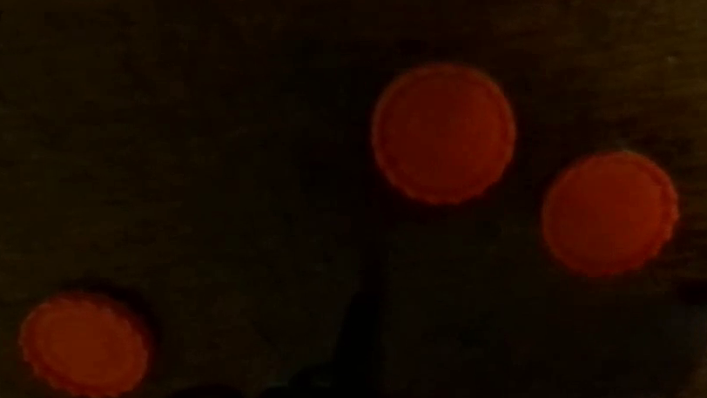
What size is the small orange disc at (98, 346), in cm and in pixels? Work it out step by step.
Actual span ≈ 3.2 cm
Endpoints: (20, 334), (149, 354)
Span in pixels = sqrt((149 - 20)^2 + (354 - 334)^2) = 131 px
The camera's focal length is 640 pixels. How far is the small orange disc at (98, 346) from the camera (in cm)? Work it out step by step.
Distance = focal length * actual span / span in pixels = 640 * 3.2 / 131 = 15.6 cm
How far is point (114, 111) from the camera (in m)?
0.140
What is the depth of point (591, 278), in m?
0.162
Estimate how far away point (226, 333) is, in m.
0.170
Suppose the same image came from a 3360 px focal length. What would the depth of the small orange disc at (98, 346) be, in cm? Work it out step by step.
Distance = focal length * actual span / span in pixels = 3360 * 3.2 / 131 = 82.1 cm
